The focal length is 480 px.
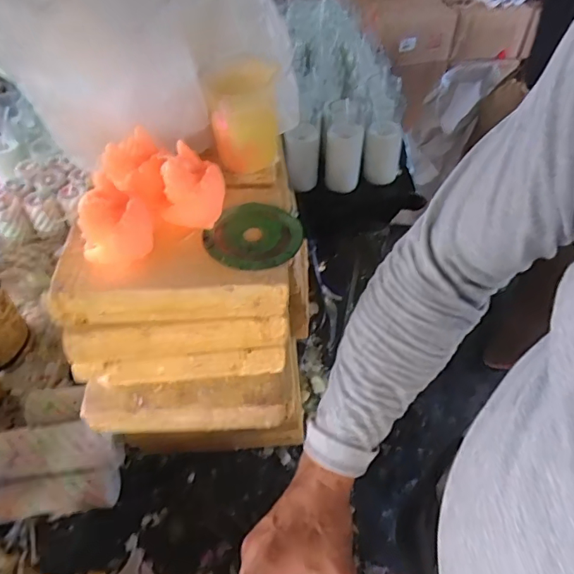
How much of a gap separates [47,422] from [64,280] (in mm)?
288

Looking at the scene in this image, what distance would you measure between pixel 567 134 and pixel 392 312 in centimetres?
19.9

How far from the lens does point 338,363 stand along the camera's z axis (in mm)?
446

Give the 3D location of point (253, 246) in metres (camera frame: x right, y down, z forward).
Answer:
(-0.032, -0.038, 0.446)

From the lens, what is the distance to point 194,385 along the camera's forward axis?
0.490m

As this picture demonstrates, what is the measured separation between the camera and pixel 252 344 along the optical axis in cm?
46.0

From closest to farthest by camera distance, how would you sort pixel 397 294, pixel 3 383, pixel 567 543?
pixel 567 543
pixel 397 294
pixel 3 383

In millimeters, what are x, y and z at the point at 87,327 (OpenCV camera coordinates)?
(-180, 36, 424)

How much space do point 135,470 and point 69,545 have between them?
10.5cm

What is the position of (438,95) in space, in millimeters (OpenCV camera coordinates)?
(523, -662, 1668)

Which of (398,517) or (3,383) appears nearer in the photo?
(3,383)

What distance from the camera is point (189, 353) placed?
0.458 metres

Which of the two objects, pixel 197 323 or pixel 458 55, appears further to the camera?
pixel 458 55

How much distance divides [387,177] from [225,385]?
0.684 meters

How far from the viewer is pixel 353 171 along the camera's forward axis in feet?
3.221

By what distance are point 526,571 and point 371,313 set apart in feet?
0.742

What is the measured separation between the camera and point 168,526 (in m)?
0.553

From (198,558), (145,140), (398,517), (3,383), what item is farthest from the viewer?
(398,517)

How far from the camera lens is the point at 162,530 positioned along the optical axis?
1.804ft

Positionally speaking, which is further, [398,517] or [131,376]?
[398,517]

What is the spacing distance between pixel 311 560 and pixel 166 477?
266 millimetres

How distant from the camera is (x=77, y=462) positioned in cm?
53.6

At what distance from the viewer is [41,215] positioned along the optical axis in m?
0.773
